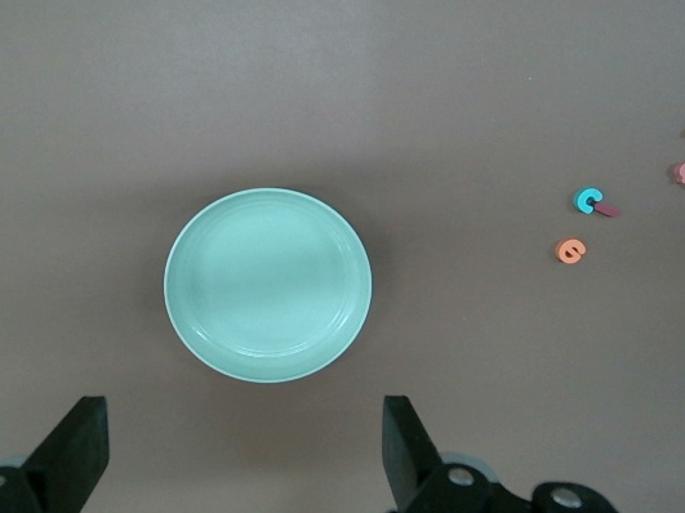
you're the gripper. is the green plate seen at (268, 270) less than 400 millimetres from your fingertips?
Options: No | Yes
Yes
